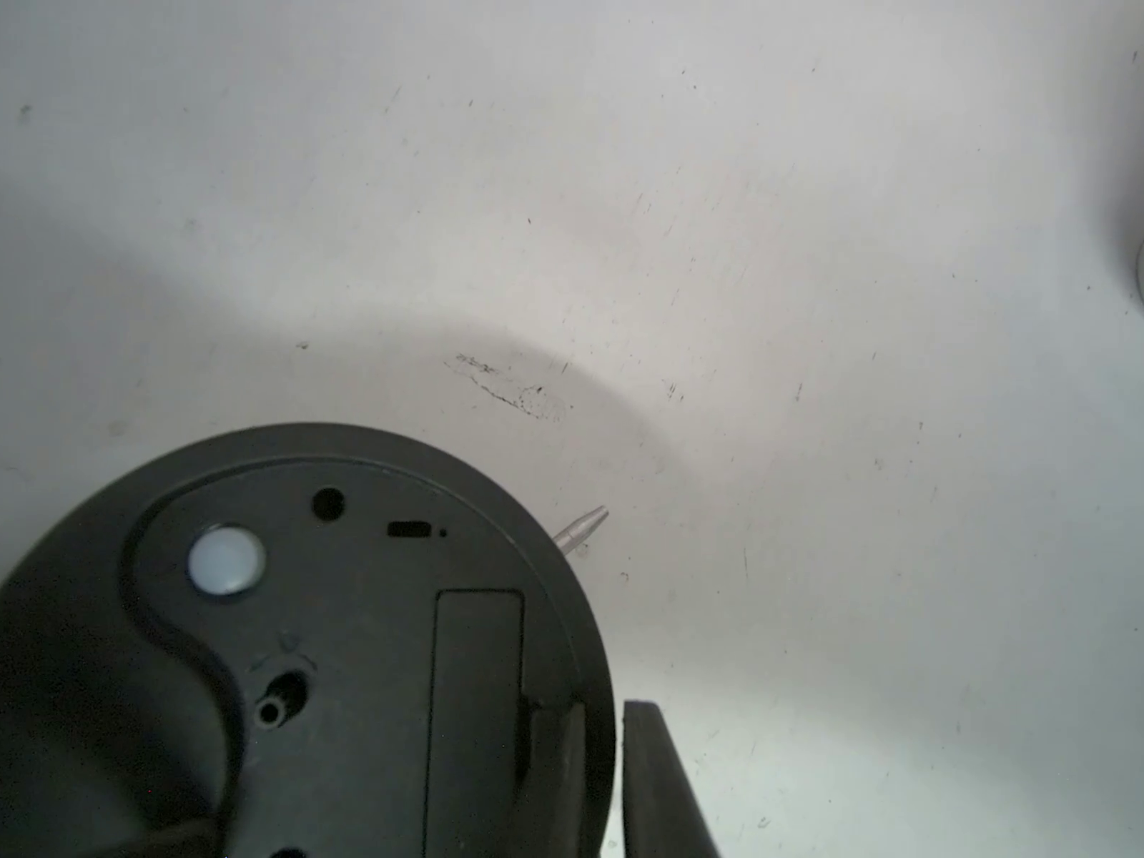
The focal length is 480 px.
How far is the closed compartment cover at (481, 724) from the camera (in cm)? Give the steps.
True size ≈ 1.7 cm
Edge pixels: (430, 722), (518, 726)
Size in pixels = sqrt((518 - 430)^2 + (726 - 722)^2) = 88 px
Depth = focal length * true size / size in pixels = 480 * 1.7 / 88 = 9.3 cm
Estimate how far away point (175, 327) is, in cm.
13.3
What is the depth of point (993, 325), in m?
0.175
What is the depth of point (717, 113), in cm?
16.7
